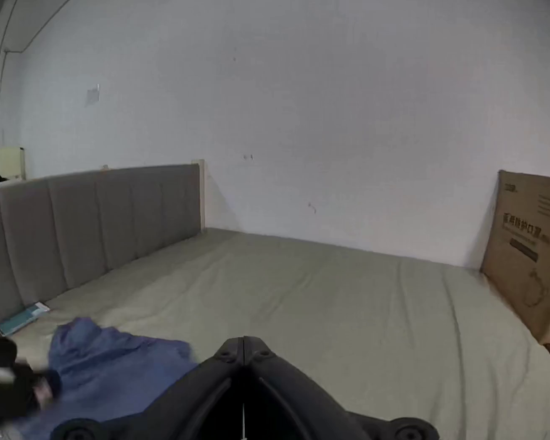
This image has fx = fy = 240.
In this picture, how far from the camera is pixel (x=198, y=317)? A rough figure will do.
51cm
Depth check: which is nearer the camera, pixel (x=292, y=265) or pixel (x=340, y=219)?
pixel (x=292, y=265)
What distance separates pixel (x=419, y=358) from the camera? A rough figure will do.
40cm
